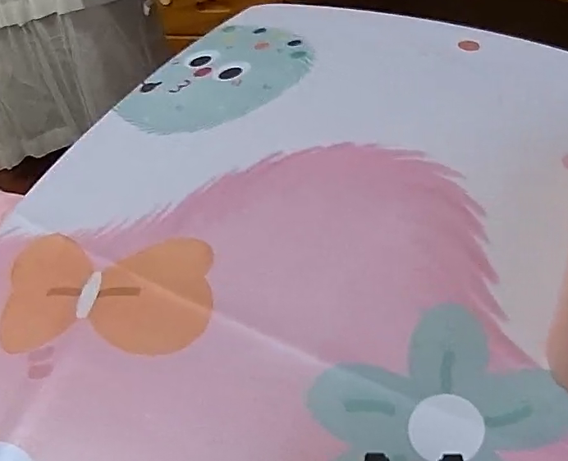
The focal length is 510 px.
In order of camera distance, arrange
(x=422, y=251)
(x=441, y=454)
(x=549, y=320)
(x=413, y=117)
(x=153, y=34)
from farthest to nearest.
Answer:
1. (x=153, y=34)
2. (x=413, y=117)
3. (x=422, y=251)
4. (x=549, y=320)
5. (x=441, y=454)

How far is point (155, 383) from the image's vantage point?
0.153m

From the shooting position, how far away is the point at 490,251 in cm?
16.2

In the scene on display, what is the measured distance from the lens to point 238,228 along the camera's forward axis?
7.56 inches

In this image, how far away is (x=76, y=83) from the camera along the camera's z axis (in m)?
1.122

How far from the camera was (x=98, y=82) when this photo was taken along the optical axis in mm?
1085

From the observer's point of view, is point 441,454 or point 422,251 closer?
point 441,454

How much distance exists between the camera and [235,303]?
0.168 meters

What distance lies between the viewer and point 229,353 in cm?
15.5

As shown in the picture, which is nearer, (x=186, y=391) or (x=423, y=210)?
(x=186, y=391)

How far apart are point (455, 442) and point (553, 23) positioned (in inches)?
28.20

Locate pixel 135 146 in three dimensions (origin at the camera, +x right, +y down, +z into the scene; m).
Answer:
(-0.078, -0.045, 0.250)

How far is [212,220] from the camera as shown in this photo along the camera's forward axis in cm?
19.8

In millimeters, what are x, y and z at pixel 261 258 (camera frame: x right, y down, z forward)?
(-8, 10, 179)

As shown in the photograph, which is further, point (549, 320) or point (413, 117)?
point (413, 117)

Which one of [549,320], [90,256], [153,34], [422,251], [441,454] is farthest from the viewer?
[153,34]

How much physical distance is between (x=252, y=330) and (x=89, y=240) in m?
0.095

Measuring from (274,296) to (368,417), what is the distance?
5.3 centimetres

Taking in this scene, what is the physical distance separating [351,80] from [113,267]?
14.7 centimetres

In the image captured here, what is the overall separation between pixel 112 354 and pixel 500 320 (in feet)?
0.427

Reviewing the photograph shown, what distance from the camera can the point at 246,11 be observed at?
0.353m

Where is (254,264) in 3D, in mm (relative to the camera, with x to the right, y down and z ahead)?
(-11, 12, 178)
